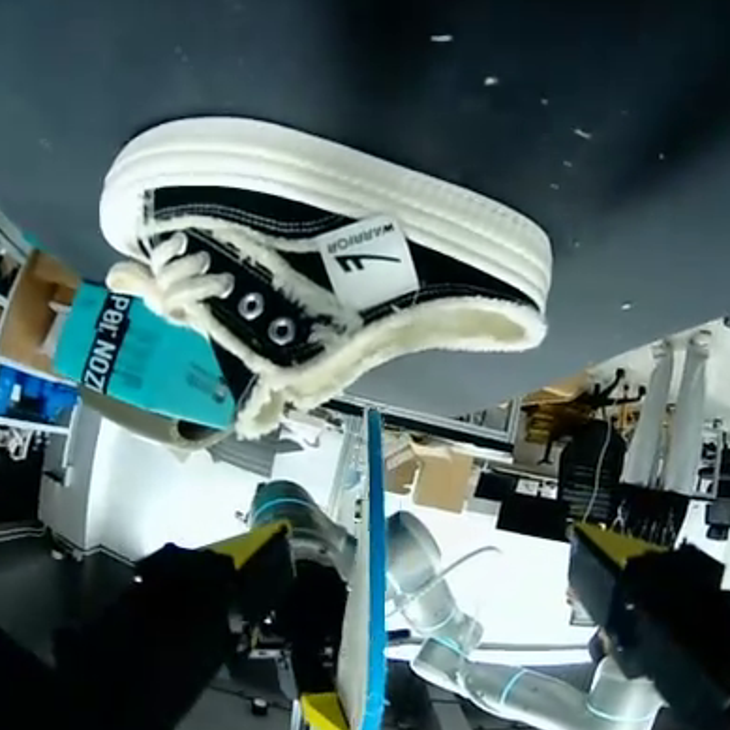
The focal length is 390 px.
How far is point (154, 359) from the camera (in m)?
0.425
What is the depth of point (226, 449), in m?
2.963
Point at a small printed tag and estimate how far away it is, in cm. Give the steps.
Position in the image: (368, 258)
Edges: (328, 277), (408, 249)
Size in pixels = √((408 - 328)² + (277 - 249)²) = 85 px
True size ≈ 3.4 cm
Distance = focal length · true size / size in pixels = 390 · 3.4 / 85 = 15.6 cm
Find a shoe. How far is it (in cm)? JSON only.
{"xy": [321, 261], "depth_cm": 15.3}
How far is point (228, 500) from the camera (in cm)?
306.1
